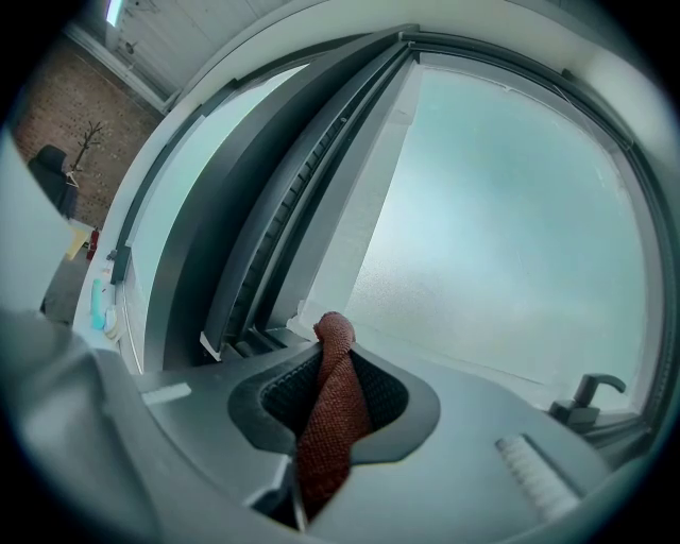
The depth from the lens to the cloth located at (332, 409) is 2.6 inches.
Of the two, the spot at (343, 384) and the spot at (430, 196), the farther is the spot at (430, 196).
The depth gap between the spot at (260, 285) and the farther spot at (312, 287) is 2.4 inches.
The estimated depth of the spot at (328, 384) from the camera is 3.1 inches.
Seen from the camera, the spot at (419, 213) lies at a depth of 6.7 inches.
